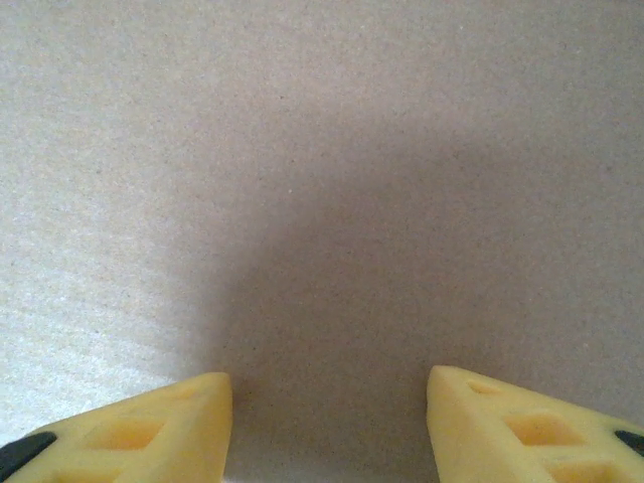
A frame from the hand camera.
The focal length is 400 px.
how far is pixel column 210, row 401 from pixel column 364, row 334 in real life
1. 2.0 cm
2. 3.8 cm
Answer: 2.
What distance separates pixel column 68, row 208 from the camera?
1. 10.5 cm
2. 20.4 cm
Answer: 1.
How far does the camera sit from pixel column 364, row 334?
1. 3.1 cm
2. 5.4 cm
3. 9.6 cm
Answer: 3.
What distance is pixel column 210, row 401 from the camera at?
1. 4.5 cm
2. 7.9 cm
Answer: 2.
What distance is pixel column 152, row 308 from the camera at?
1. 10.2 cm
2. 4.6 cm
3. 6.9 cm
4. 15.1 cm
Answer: 1.
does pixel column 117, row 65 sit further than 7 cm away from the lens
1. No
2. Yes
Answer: 2.
